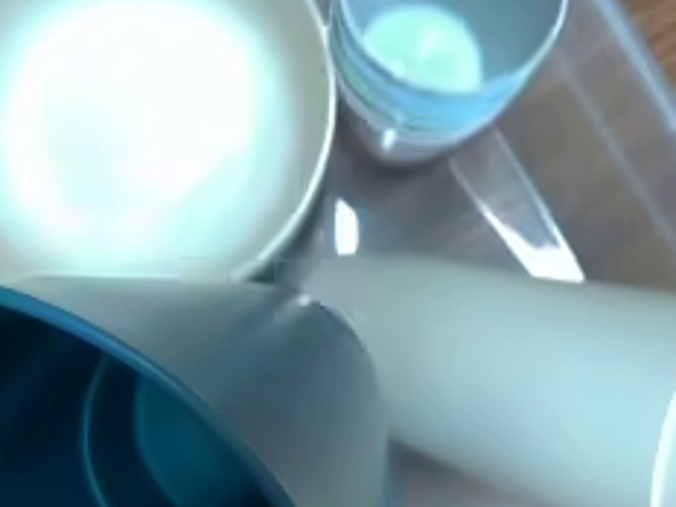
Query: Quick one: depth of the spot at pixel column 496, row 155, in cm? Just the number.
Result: 45.8
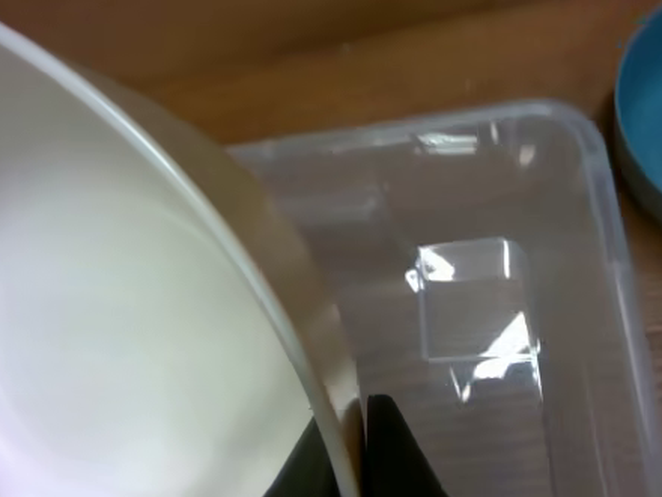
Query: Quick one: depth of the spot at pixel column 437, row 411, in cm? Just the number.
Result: 29.7
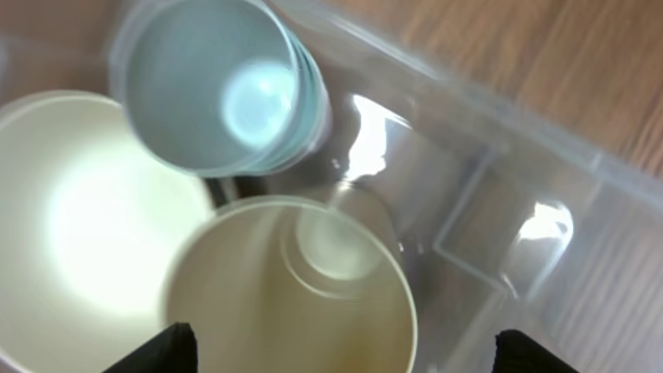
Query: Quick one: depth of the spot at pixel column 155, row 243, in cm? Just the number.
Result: 33.0
